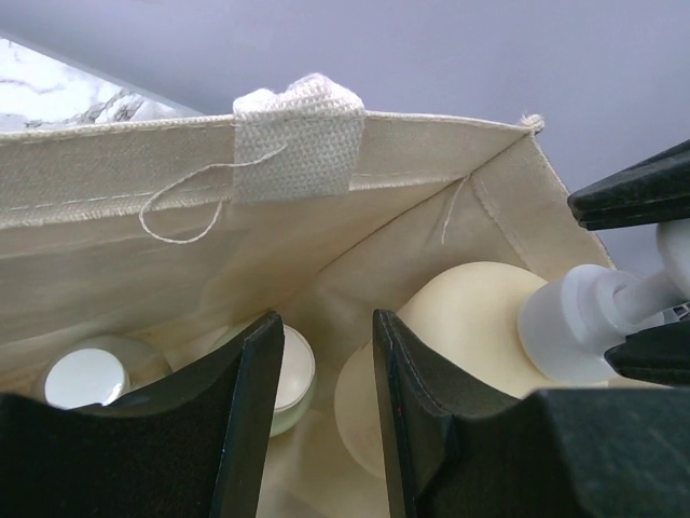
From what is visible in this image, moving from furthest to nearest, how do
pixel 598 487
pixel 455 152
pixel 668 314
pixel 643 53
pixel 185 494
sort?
1. pixel 643 53
2. pixel 455 152
3. pixel 668 314
4. pixel 185 494
5. pixel 598 487

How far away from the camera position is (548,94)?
40.5 centimetres

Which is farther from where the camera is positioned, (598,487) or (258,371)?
(258,371)

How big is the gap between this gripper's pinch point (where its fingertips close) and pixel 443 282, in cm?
4.2

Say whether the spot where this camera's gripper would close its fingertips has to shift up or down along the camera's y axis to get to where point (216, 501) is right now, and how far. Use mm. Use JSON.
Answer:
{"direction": "down", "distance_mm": 23}

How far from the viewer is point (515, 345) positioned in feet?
0.42

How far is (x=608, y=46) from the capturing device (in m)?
0.36

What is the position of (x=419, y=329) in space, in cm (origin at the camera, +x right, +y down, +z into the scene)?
(2.4, 2.2, 14.1)

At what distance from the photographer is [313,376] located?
0.23 m

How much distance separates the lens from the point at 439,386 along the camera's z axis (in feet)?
0.26

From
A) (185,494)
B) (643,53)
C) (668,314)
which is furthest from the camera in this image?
(643,53)

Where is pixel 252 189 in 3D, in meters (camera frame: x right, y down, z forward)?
(-0.028, -0.022, 0.124)

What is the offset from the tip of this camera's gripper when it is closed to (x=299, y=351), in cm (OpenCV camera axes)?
(-2.0, 2.8, 7.9)

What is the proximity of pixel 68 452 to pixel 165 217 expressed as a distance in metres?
0.10

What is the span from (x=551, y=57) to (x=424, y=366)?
1.277ft

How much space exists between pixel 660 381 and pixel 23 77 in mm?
546

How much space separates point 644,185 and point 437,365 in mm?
53

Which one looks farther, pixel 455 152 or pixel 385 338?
pixel 455 152

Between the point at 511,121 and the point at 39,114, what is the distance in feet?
1.54

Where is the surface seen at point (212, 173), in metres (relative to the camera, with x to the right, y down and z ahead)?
(-0.037, -0.025, 0.115)

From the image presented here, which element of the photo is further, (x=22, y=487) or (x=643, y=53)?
(x=643, y=53)

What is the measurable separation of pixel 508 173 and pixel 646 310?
83mm

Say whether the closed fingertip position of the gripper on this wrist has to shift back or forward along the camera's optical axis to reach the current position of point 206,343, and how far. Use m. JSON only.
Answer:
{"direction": "forward", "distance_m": 0.155}

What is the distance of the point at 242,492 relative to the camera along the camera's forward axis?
90 mm

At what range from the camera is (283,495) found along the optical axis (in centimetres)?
25.6

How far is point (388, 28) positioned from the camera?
0.39 metres

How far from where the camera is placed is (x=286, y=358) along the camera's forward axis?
226 millimetres
